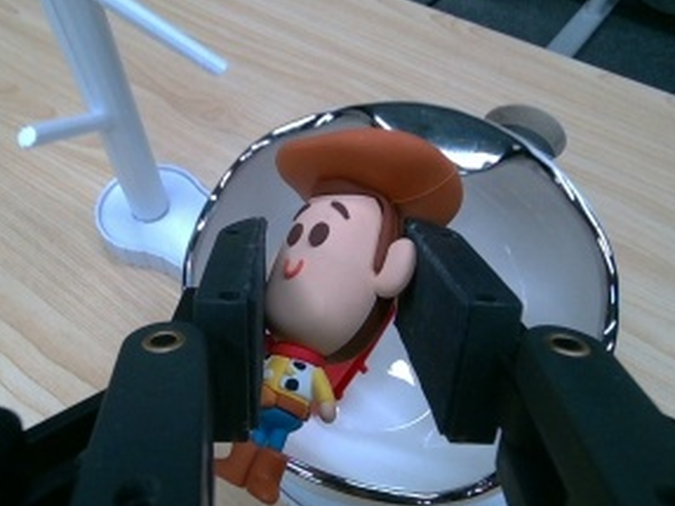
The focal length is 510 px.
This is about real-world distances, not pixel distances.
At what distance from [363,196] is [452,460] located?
103 mm

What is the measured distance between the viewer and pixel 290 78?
13.36 inches

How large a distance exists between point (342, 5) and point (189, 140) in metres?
0.169

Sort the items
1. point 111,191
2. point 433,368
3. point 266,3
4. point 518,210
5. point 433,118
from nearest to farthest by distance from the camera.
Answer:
point 433,368 < point 433,118 < point 518,210 < point 111,191 < point 266,3

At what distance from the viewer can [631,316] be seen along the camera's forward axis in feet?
0.849

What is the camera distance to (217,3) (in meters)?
0.382

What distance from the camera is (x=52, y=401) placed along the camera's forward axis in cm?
22.1

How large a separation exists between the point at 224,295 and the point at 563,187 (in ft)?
0.404

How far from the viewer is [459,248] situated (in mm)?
92

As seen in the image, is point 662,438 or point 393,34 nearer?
point 662,438

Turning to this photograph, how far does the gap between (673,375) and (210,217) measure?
0.717 ft

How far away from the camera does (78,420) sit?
0.065 meters

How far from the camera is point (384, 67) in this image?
350mm

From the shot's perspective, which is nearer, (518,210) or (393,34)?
(518,210)

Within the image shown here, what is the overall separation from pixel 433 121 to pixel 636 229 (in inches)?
7.35

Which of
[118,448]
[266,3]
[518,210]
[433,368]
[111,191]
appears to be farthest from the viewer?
[266,3]

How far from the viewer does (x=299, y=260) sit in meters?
0.097

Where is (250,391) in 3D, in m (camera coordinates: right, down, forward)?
(-0.013, 0.021, 0.077)

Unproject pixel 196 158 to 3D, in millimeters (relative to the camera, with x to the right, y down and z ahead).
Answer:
(-85, -56, 300)

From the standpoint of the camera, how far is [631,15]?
149.0 cm

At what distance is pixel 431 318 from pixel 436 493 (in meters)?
0.082

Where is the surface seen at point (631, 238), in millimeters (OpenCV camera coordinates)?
(154, -8, 283)

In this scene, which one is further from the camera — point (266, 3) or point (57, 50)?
point (266, 3)
